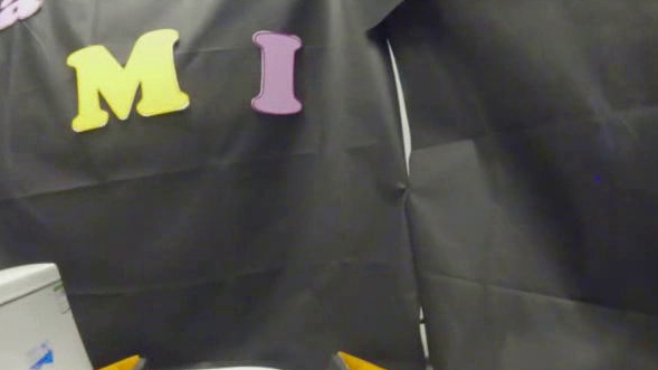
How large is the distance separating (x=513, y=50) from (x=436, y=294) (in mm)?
700

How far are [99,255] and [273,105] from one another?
805 mm

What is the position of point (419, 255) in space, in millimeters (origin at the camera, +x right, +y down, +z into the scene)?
(258, 214, 964)

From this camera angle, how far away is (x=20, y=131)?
0.89m

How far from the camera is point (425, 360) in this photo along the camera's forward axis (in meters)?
1.05

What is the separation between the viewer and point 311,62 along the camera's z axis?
111.4 centimetres

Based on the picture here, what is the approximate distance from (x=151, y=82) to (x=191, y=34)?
235 mm

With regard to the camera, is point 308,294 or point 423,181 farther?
point 308,294

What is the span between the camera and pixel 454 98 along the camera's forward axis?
31.44 inches

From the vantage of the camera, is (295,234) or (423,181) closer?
(423,181)

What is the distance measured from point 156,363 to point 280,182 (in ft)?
2.90

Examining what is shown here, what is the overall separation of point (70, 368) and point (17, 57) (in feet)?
4.10

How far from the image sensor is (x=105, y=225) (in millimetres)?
996

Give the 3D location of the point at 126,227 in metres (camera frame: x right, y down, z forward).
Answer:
(-0.643, 0.148, 1.016)

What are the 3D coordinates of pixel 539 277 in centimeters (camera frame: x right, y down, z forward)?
(42.0, 18.2, 58.4)

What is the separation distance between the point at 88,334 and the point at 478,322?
1278mm

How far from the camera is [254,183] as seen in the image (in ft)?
3.64

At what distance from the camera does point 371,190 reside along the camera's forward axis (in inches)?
42.90

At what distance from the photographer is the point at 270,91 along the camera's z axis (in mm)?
1088

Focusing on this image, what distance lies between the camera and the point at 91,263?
3.236 feet
